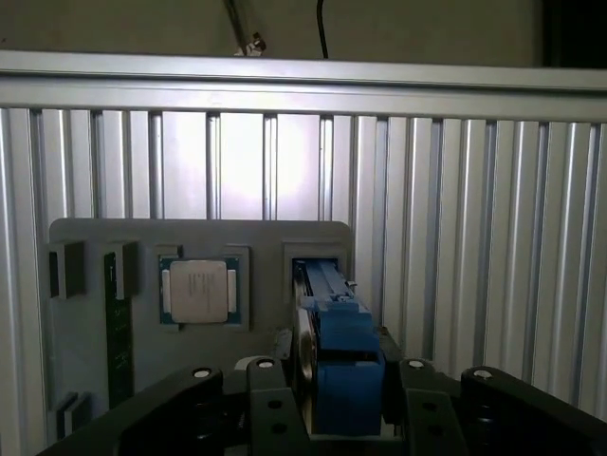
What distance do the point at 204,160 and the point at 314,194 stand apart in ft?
0.263

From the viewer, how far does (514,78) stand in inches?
10.43

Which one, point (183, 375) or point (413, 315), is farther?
point (413, 315)

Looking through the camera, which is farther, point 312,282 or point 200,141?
point 200,141

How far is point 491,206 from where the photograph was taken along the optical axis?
27.4cm

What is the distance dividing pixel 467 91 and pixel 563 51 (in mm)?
976

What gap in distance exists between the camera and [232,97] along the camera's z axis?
0.840ft

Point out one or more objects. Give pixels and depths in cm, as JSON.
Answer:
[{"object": "memory stick", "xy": [119, 324], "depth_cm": 24.5}, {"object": "square silver chip", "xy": [197, 290], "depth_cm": 24.6}, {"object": "disk", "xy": [341, 343], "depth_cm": 12.3}]

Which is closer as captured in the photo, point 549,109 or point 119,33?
point 549,109

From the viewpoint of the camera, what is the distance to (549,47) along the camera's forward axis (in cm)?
103.4

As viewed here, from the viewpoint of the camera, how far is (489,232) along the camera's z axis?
0.276m

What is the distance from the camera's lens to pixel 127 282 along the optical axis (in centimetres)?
24.0

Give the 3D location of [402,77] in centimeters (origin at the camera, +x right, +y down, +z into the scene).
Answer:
(6.9, -10.8, 26.0)

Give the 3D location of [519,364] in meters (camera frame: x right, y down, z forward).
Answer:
(0.166, 0.101, 0.286)

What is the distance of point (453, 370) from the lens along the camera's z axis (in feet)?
0.931

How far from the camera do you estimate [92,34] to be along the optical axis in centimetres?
95.5

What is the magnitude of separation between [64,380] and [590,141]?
42.3 cm

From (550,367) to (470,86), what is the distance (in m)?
0.222
